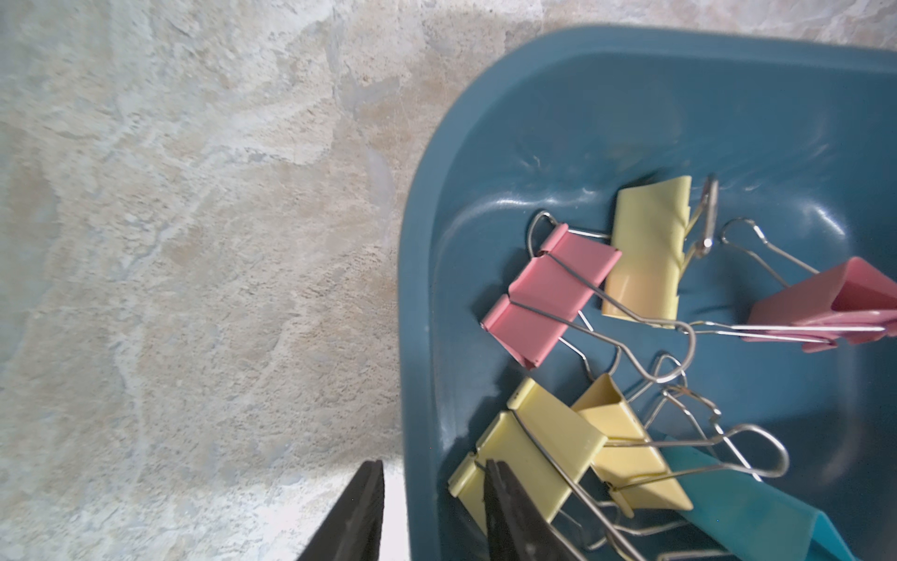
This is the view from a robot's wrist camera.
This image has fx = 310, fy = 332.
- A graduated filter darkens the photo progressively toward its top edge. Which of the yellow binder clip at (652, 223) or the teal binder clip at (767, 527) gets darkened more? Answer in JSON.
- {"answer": "the yellow binder clip"}
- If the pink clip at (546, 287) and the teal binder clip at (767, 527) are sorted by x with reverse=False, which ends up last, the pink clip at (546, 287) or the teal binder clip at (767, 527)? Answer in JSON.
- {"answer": "the teal binder clip"}
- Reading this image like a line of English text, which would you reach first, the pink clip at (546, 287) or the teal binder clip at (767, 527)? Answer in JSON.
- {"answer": "the pink clip"}
